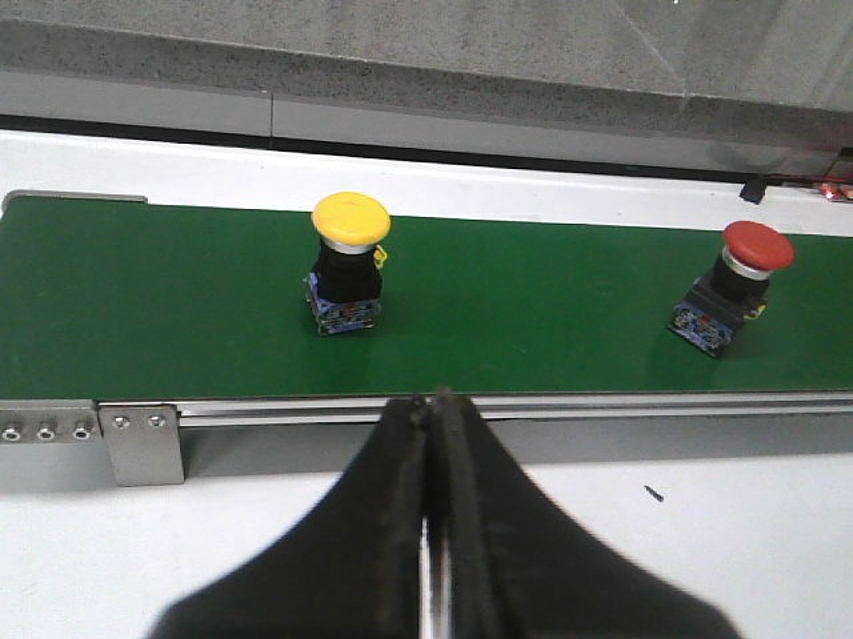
Operator: What's the camera depth reading for the yellow button @ (348,218) (meters)? Format: JSON
Robot: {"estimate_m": 0.311}
Operator: What's the camera depth reading for the green conveyor belt @ (131,300) (meters)? Format: JSON
Robot: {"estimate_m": 0.346}
Operator: What's the camera depth reading for the red button @ (756,245) (meters)? Format: JSON
Robot: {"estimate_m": 0.355}
Operator: How wide is the yellow button @ (348,218) from the gripper's point of view (meters)? Format: JSON
Robot: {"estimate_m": 0.037}
